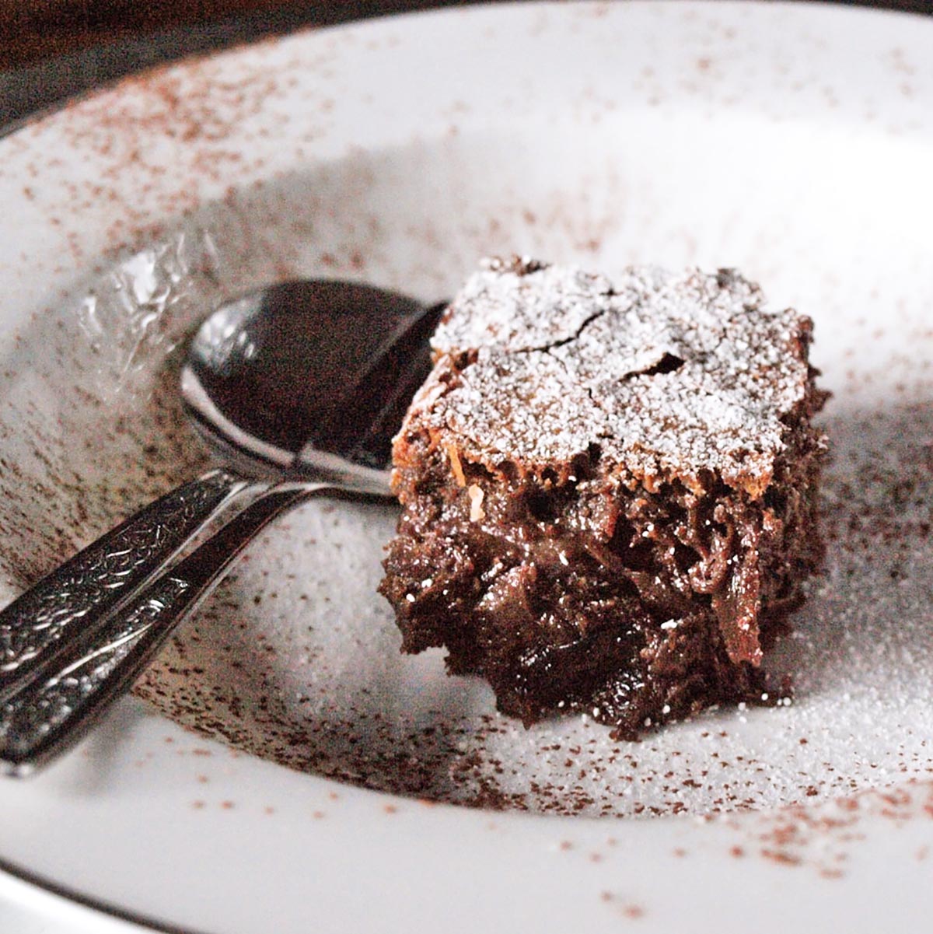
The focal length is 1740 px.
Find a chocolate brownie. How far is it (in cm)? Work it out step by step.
Pixel: (608, 489)
Edges: (533, 721), (668, 273)
Size in pixels = sqrt((668 - 533)**2 + (721 - 273)**2) = 468 px
Physical size ~ 6.2 cm
Depth = focal length * physical size / size in pixels = 1740 * 6.2 / 468 = 23.1 cm
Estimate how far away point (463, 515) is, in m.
0.23
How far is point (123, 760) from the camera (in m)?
0.19
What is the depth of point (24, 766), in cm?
18.4
